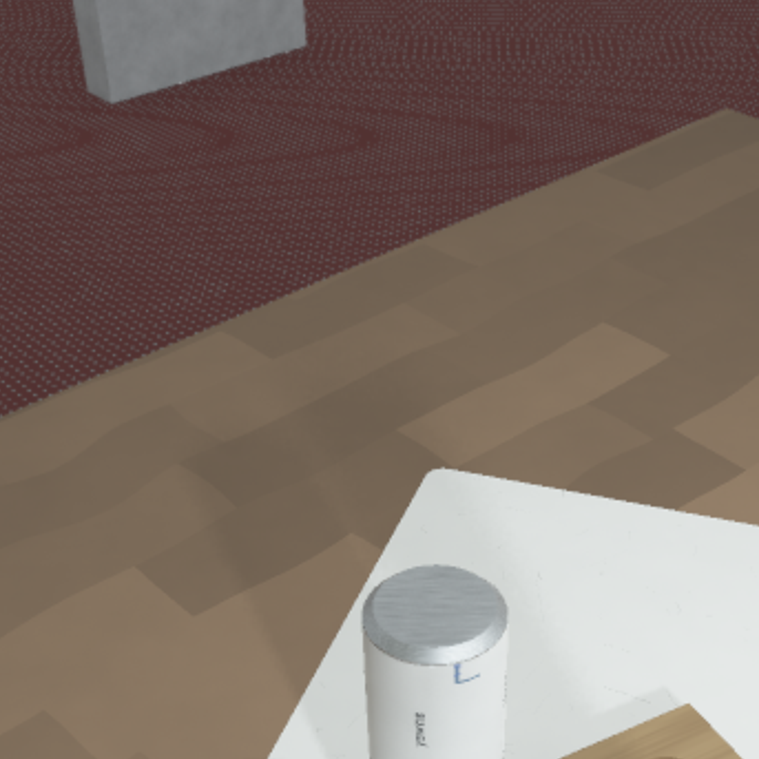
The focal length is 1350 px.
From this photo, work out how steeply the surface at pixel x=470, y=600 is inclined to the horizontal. 0°
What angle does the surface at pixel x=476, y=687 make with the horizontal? 90°
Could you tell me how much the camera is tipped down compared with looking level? 32°
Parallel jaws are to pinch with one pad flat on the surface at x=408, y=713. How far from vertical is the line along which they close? 90°
